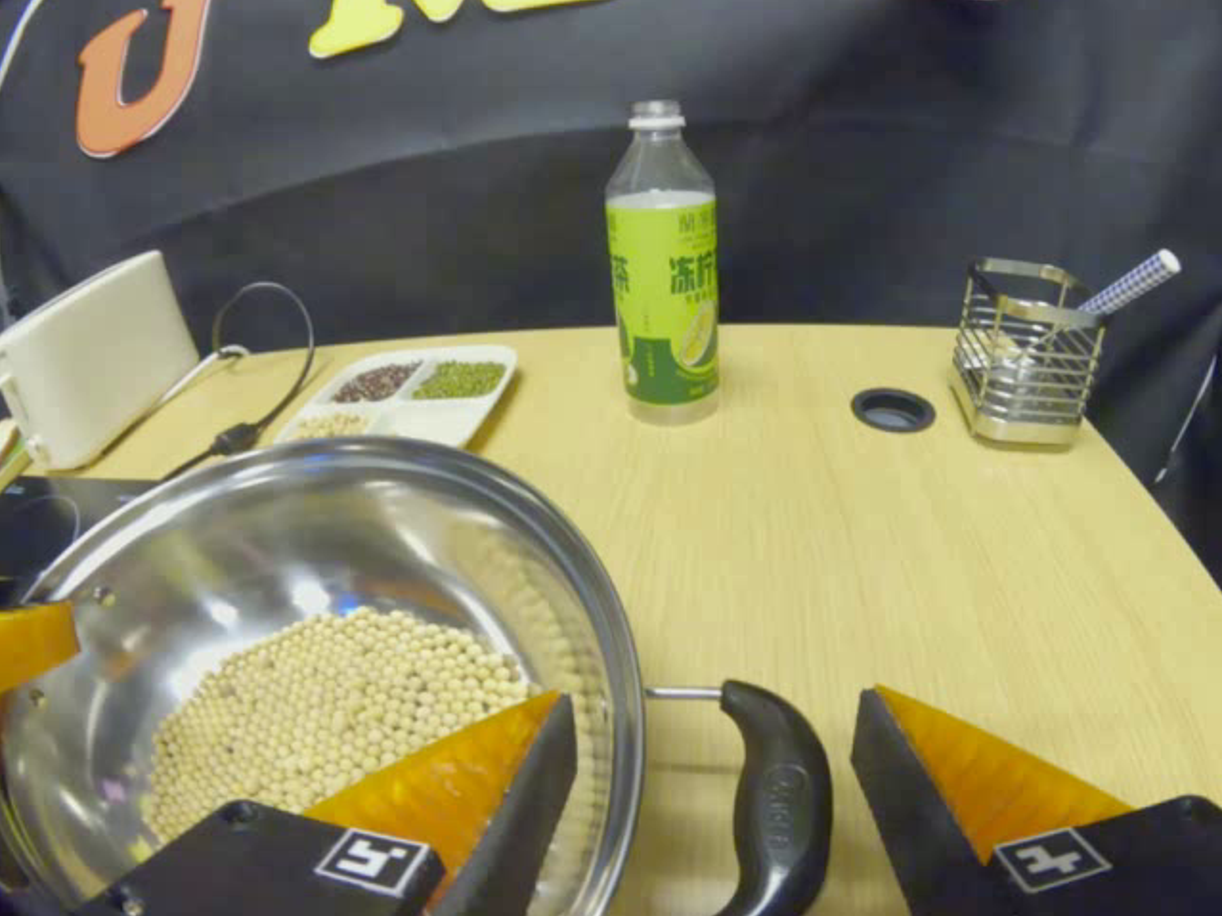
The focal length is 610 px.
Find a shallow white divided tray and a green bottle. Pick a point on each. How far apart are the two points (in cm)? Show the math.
Shallow white divided tray: pixel (442, 421), depth ≈ 37.3 cm
Green bottle: pixel (664, 201), depth ≈ 30.5 cm
Gap across the image ≈ 19.7 cm
Depth gap = 37.3 − 30.5 = 6.8 cm
Straight-line distance = √(gap across the image² + depth gap²) = √(19.7² + 6.8²) = 20.8 cm
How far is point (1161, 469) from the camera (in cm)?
72.7
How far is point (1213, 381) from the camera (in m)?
0.608
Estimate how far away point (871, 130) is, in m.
0.506
